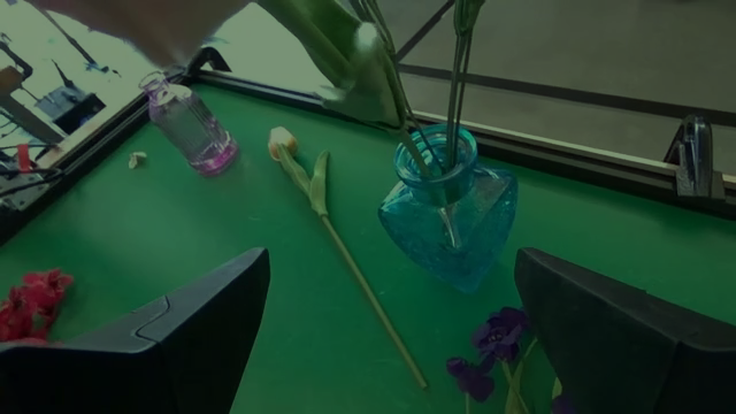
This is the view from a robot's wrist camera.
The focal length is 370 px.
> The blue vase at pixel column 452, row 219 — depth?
210 millimeters
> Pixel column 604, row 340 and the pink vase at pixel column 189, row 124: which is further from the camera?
the pink vase at pixel column 189, row 124
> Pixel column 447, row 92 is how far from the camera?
1770 millimeters
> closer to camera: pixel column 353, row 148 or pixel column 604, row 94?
pixel column 353, row 148
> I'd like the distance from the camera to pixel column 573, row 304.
84 millimeters
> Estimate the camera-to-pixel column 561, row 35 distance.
1782 millimeters
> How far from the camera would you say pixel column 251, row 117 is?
534 millimeters
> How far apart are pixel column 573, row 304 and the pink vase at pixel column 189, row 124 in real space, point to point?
442 millimeters
